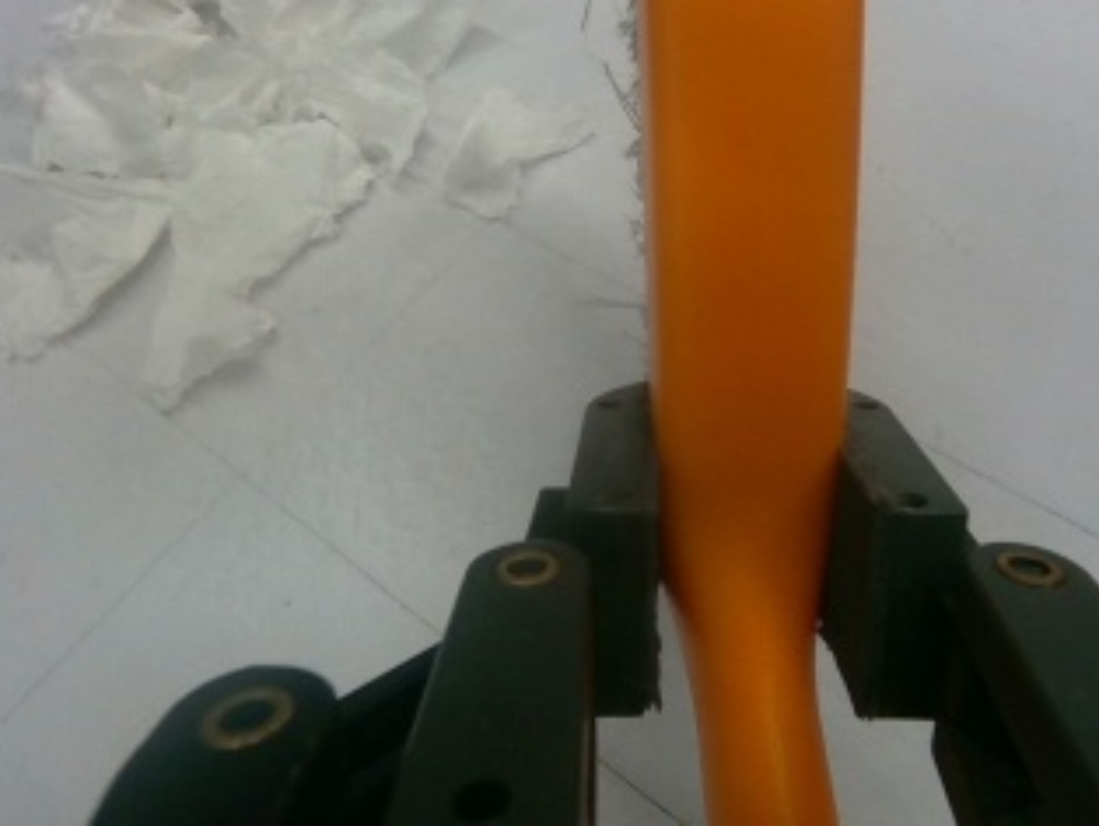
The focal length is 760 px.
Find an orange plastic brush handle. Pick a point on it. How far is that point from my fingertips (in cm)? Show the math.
Where the fingertips would meet: pixel (723, 449), depth ≈ 11.2 cm
Orange plastic brush handle: pixel (750, 54), depth ≈ 7.5 cm
Forward = object depth − fingertip depth = 7.5 − 11.2 = -3.7 cm
Right of the fingertips ≈ 0.0 cm
Down from the fingertips ≈ -4.1 cm
Straight-line distance = √(forward² + right² + down²) = √((-3.7)² + 0.0² + (-4.1)²) = 5.5 cm
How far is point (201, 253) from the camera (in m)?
0.212
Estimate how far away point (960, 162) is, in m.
0.210
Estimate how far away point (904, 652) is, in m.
0.078
